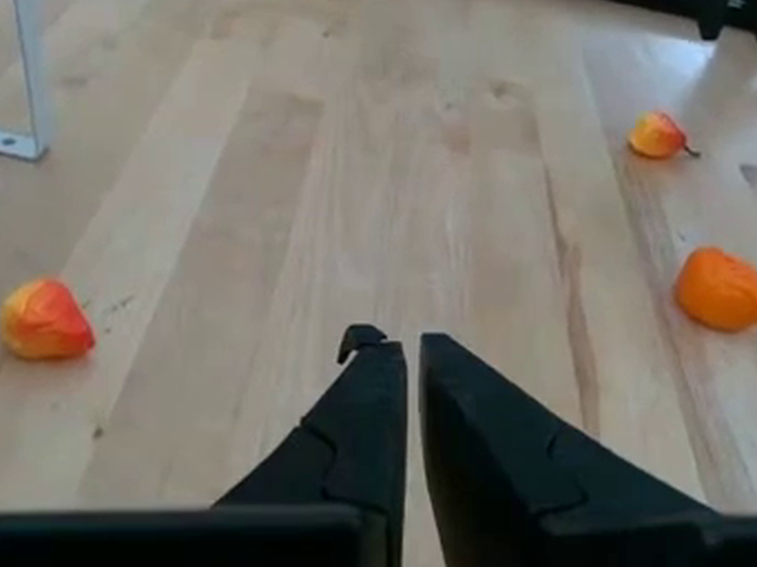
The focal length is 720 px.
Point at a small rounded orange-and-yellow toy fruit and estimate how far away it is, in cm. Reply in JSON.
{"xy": [47, 333], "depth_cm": 26.8}
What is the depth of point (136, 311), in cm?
30.4
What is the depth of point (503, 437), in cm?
7.2
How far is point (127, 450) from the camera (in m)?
0.257
